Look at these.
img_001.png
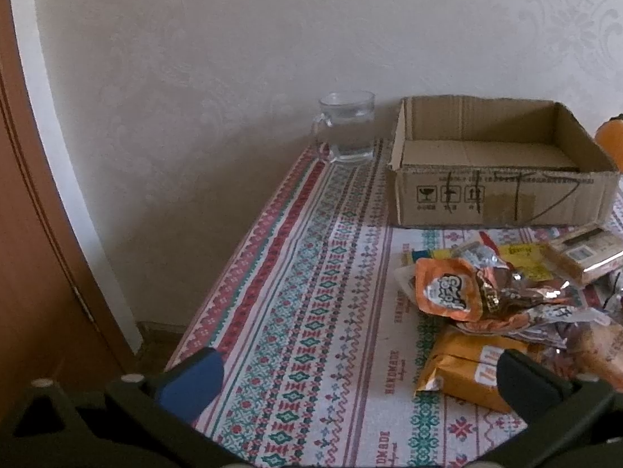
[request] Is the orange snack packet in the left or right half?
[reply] right
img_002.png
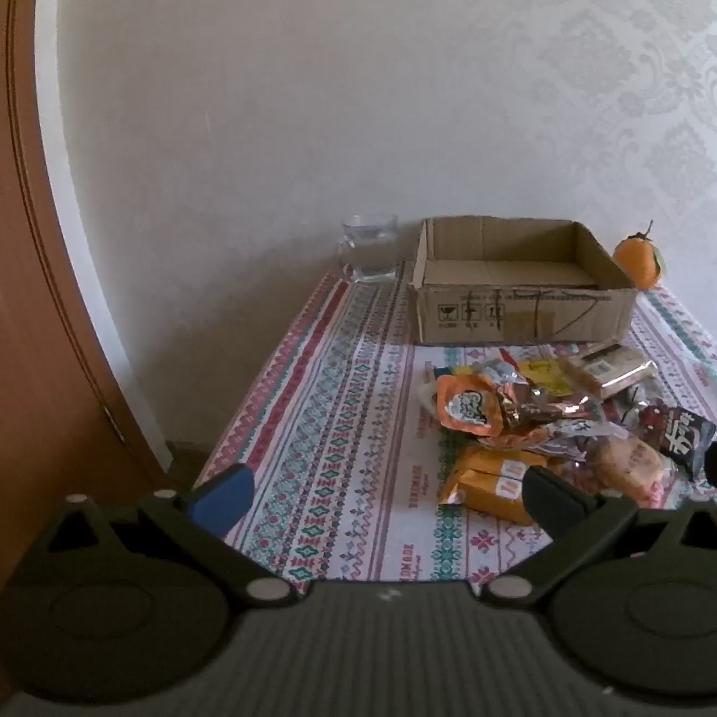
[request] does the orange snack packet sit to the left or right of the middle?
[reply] right
